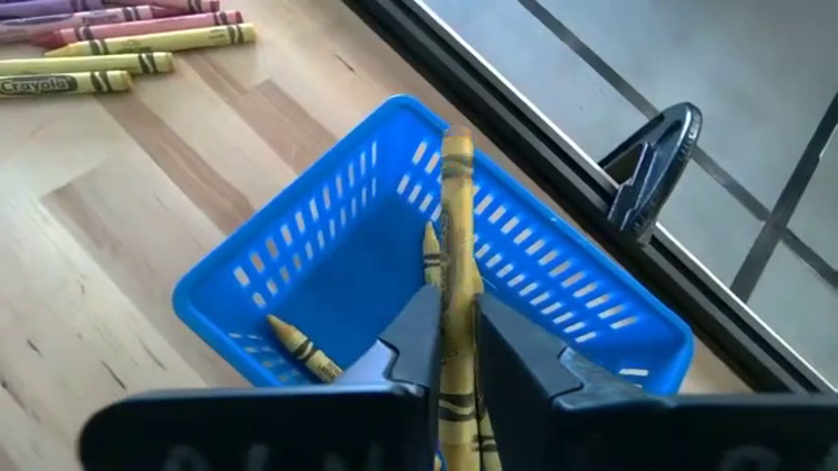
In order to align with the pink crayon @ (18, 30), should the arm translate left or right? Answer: left
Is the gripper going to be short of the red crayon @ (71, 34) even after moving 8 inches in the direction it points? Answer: No.
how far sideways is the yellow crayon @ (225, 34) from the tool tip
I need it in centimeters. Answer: 11.5 left
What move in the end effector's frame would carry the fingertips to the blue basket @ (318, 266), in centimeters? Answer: 5.9 left / 2.3 down / 7.7 forward
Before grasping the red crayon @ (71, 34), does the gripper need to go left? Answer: Yes.
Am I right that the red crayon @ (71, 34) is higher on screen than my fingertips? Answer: Yes.
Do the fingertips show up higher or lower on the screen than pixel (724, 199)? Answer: Lower.
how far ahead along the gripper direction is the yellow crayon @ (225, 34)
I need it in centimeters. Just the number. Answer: 14.5
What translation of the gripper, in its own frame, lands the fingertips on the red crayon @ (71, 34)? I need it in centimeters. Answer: 17.8 left / 7.5 up / 12.2 forward
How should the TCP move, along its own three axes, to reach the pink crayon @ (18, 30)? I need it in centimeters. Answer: 19.6 left / 7.6 up / 11.6 forward
